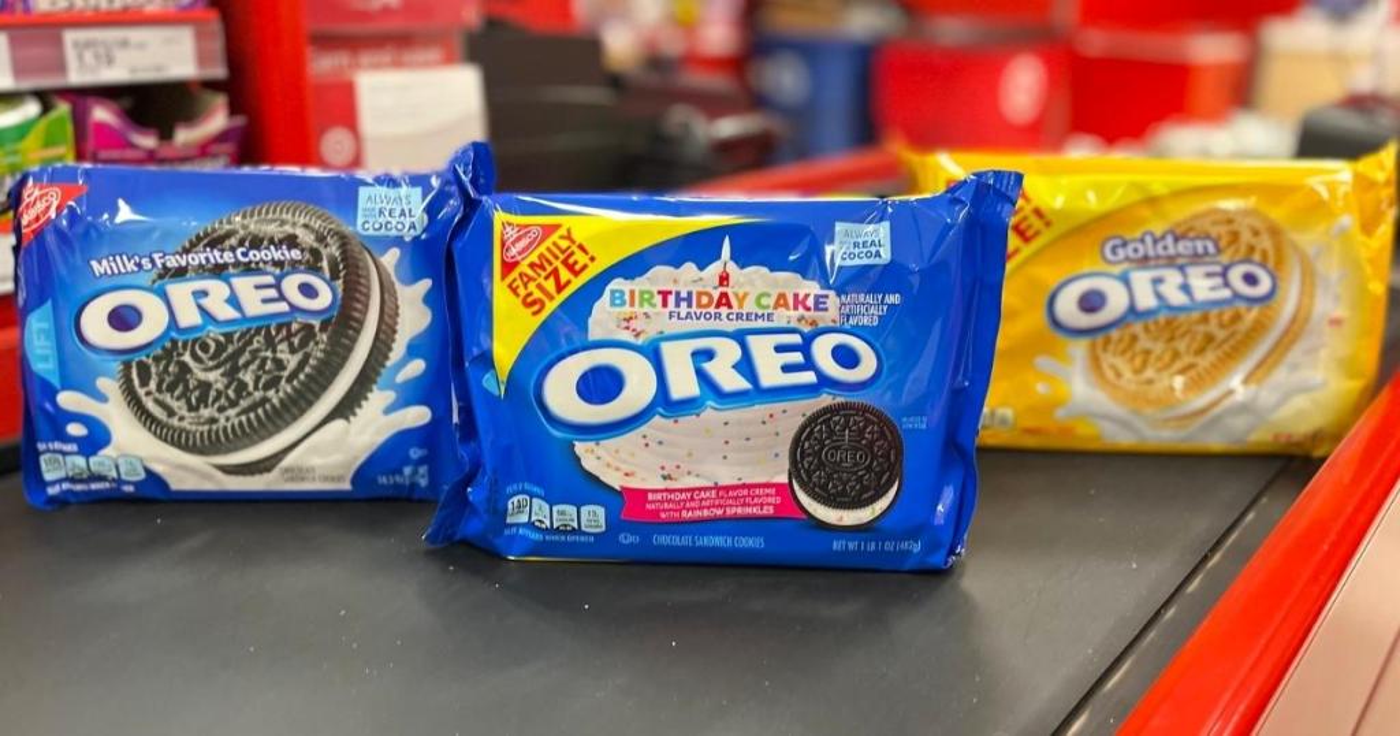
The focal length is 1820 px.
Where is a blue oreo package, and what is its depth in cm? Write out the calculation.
Pixel: (725, 375)
Opposite edges: (461, 396), (990, 357)
Apparent span = √((990 - 461)² + (396 - 357)²) = 530 px
Physical span ≈ 25.1 cm
Distance = focal length × physical span / apparent span = 1820 × 25.1 / 530 = 86.2 cm
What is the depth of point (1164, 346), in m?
0.979
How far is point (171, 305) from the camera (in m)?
0.905
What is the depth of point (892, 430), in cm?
85.9
